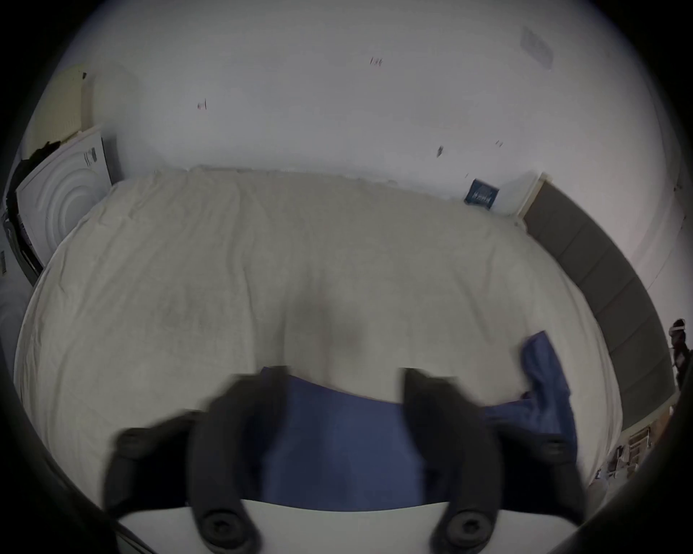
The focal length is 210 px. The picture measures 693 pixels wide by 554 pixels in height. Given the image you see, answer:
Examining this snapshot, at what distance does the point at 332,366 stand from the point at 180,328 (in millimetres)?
208

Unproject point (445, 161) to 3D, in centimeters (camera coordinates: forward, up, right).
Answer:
(71.1, 49.3, 41.3)

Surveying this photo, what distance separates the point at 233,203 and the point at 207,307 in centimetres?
28.3

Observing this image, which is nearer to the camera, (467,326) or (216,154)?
(467,326)

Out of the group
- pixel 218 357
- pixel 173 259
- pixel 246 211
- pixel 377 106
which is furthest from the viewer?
pixel 377 106

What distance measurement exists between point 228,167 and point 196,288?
52.9cm

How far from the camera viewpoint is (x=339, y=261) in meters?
0.346

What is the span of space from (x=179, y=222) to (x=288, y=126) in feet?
1.731

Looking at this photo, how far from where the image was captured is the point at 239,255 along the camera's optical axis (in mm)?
309

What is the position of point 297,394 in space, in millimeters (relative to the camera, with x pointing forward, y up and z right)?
(195, -126, -53)

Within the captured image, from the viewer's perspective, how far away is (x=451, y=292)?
35.2cm

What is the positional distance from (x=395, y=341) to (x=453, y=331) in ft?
0.356

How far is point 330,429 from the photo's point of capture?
178 millimetres

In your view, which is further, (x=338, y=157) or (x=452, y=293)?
(x=338, y=157)

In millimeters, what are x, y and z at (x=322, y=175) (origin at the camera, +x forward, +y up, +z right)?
(612, 332, -80)

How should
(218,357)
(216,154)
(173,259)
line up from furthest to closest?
(216,154)
(173,259)
(218,357)

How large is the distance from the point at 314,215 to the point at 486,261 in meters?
0.448

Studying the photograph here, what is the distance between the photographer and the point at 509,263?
49.1 cm

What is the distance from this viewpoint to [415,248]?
42.4 centimetres

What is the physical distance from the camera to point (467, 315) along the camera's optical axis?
0.323 m

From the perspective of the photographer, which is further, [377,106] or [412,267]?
[377,106]

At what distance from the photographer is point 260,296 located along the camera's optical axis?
0.268 meters

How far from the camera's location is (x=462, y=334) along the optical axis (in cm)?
29.4
